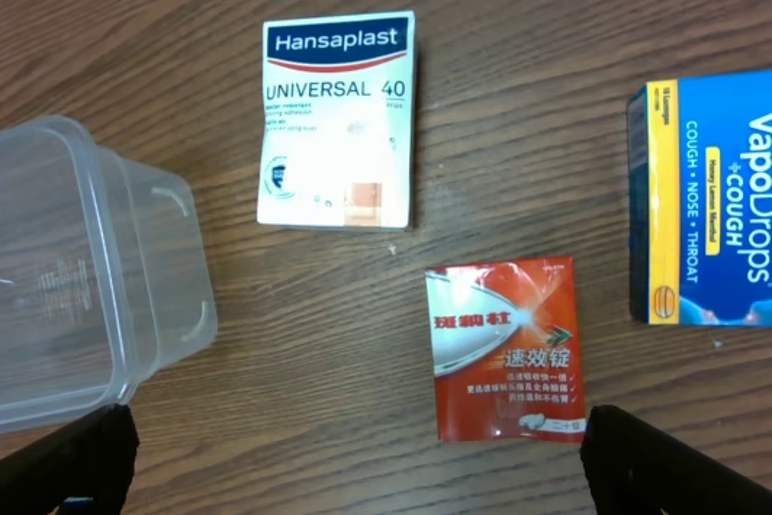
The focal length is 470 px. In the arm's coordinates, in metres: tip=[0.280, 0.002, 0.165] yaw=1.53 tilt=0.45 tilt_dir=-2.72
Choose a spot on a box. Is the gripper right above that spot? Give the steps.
Box: at (723, 129)
Spot straight below the gripper: (420, 312)
Offset right in the picture ≈ 0.135 m
Offset up in the picture ≈ 0.089 m
Picture right, in the arm's axes = (cos(yaw), sin(yaw)) = (cos(1.53), sin(1.53)) = (0.041, 0.999)
Picture up, in the arm's axes = (-sin(yaw), cos(yaw)) = (-0.999, 0.041)
Move = offset right * picture right + offset up * picture up = 0.135 * (0.041, 0.999) + 0.089 * (-0.999, 0.041) = (-0.083, 0.139) m
New position = tip + move = (0.280, 0.002) + (-0.083, 0.139) = (0.197, 0.141) m
Distance to move = sqrt((-0.083)^2 + 0.139^2) = 0.162 m
Lined up (within 0.02 m)? 0.162 >= 0.02, so no
